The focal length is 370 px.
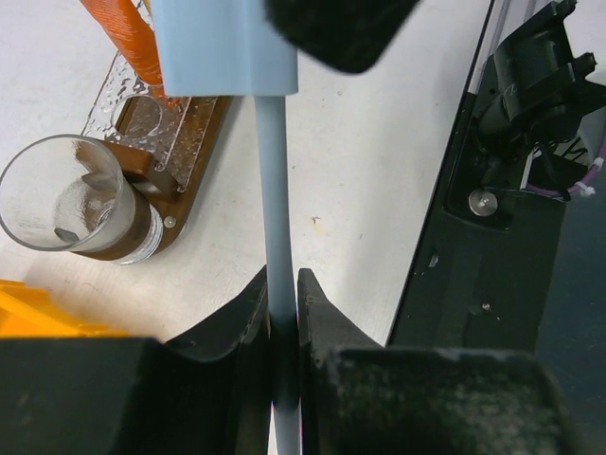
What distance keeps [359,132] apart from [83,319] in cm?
34.0

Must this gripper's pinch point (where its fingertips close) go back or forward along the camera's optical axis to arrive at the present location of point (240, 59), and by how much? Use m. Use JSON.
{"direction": "back", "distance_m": 0.080}

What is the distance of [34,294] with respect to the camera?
1.110 feet

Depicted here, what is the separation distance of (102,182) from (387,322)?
0.285 meters

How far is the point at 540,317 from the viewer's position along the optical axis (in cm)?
36.5

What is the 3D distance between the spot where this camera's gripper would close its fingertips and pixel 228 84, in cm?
9.0

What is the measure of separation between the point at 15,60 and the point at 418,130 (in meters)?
0.461

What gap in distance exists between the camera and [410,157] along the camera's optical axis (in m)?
0.401

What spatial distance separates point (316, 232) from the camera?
38.1cm

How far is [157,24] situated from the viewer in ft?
0.227

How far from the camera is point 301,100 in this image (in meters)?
0.413

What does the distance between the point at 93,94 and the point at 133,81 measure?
0.137 meters

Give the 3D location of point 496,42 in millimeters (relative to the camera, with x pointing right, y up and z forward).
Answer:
(231, 224, 435)

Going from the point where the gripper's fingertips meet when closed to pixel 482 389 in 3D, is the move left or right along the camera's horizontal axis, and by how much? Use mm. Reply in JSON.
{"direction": "right", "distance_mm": 20}

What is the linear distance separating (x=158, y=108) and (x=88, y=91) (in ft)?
0.553

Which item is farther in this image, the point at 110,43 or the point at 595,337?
the point at 110,43

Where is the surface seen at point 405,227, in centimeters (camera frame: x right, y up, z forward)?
(10.8, 0.5, 38.4)

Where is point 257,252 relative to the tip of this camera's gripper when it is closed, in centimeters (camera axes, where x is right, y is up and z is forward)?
(-3.9, -0.4, 22.6)

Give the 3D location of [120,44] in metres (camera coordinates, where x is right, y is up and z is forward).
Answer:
(-0.132, 0.137, 0.269)

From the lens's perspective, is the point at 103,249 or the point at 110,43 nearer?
the point at 103,249

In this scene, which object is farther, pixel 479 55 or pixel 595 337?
pixel 479 55

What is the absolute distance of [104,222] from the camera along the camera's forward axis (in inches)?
9.44

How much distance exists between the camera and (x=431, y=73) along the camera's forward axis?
424 millimetres

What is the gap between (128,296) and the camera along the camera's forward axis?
1.193 feet

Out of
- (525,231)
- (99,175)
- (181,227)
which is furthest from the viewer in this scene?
(525,231)

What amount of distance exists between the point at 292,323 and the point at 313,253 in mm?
289

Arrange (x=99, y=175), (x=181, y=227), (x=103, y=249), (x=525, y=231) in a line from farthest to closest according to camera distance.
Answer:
(x=525, y=231) > (x=181, y=227) > (x=99, y=175) > (x=103, y=249)
